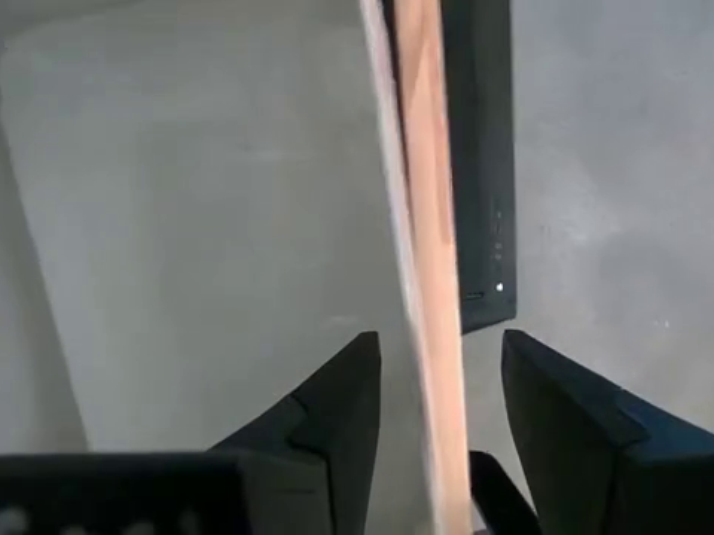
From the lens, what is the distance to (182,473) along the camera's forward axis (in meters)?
0.035

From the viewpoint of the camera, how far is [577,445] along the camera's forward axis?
68 mm

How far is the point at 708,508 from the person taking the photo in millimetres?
43

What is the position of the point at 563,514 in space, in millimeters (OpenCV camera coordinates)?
(33, 39, 73)

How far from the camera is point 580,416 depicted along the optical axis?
6.7 cm

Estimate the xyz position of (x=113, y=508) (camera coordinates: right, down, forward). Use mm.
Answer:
(-18, 18, 37)

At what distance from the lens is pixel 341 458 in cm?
6.3

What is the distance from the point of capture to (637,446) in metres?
0.056

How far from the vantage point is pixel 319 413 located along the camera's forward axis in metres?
0.068

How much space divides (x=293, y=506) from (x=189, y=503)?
1.1cm

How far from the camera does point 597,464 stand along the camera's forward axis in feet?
0.206

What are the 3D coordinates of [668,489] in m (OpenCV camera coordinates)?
(0.033, 0.024, 0.048)

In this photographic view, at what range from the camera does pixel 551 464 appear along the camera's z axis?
77 millimetres
